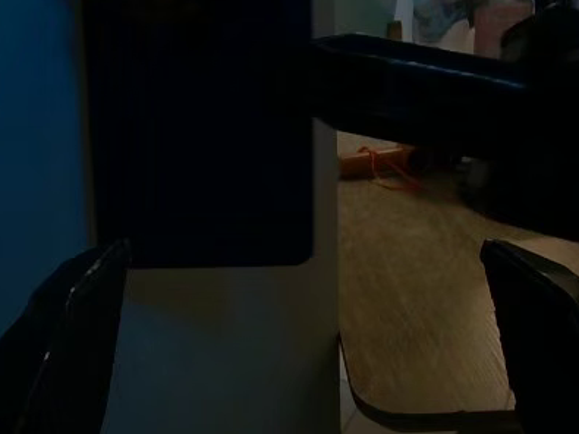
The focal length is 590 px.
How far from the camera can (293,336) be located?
365 millimetres

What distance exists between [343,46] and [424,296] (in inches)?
13.83

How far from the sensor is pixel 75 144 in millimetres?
189

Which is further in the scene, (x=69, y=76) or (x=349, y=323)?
(x=349, y=323)

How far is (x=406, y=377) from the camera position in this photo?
0.38 metres

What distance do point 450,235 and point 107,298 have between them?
51.8cm

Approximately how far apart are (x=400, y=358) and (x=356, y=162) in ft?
1.32

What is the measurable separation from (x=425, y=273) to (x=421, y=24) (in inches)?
15.20

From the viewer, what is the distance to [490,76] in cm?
14.4

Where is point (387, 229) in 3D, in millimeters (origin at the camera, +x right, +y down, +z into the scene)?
(98, 12, 595)

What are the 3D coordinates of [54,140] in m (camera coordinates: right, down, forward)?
(-0.074, -0.024, 0.181)

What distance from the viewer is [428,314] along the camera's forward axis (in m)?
0.45

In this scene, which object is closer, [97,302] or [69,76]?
[97,302]

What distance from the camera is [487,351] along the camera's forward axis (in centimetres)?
40.0

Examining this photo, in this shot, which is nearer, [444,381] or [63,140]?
[63,140]

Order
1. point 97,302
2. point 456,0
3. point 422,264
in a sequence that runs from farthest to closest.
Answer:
point 456,0 > point 422,264 > point 97,302

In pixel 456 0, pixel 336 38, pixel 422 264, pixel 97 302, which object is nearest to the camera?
pixel 97 302

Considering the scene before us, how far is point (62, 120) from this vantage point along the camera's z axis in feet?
0.60

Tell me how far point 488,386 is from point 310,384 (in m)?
0.11

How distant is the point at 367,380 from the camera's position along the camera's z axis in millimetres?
372

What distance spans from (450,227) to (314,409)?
26.7 centimetres

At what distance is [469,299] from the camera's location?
1.528ft

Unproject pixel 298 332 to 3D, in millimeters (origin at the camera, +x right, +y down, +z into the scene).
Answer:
(5, 72, 370)
